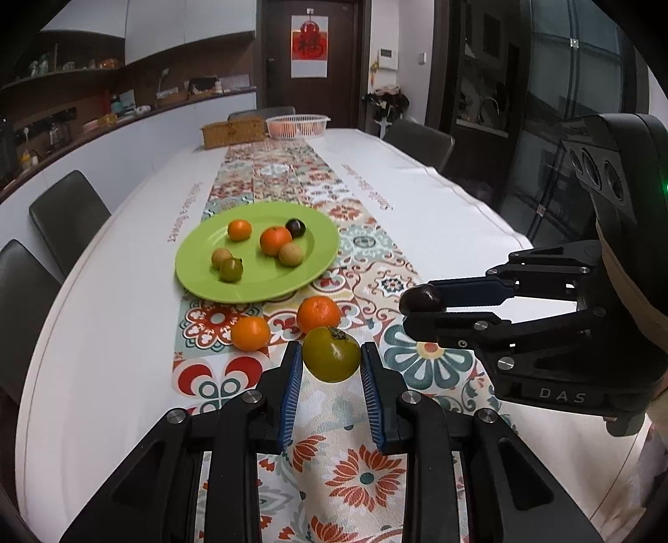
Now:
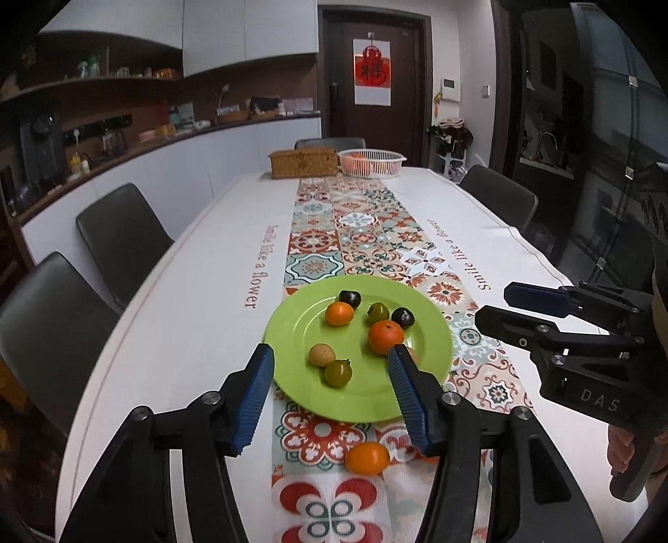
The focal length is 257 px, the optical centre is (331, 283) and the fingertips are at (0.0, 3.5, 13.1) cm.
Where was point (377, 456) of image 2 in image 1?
[257, 328]
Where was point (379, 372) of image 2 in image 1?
[269, 269]
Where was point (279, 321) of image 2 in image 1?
[190, 242]
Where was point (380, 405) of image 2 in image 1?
[266, 290]
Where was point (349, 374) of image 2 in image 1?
[240, 269]
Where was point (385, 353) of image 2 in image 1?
[274, 254]
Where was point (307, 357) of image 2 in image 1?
[211, 264]
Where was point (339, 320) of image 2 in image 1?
[238, 233]
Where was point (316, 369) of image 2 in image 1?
[216, 271]
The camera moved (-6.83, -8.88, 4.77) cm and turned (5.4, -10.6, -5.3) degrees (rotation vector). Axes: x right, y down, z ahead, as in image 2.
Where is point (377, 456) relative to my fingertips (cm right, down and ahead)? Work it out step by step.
Same point in image 1: (257, 328)
Lens distortion: too large to triangulate
Depth: about 17.5 cm
Right of the camera: about 3.9 cm
Down from the camera: about 14.3 cm
From the fingertips = (right, down, depth) - fingertips = (3.9, 14.3, 17.5) - (0.0, 3.5, 13.1) = (3.9, 10.8, 4.4) cm
Would closing now pinch that exact spot? no
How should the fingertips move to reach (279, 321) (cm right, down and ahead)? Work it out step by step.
Same point in image 1: (190, 242)
Lens distortion: too large to triangulate
Depth: about 30.9 cm
Right of the camera = (x - centre x) * depth / focal length = (279 - 331) * 30.9 / 257 = -6.3 cm
Down from the camera = (y - centre y) * depth / focal length = (321 - 283) * 30.9 / 257 = 4.6 cm
From the fingertips = (right, down, depth) - fingertips = (-6.3, 4.6, 30.9) - (0.0, 3.5, 13.1) = (-6.3, 1.1, 17.8) cm
Would closing now pinch that exact spot? no
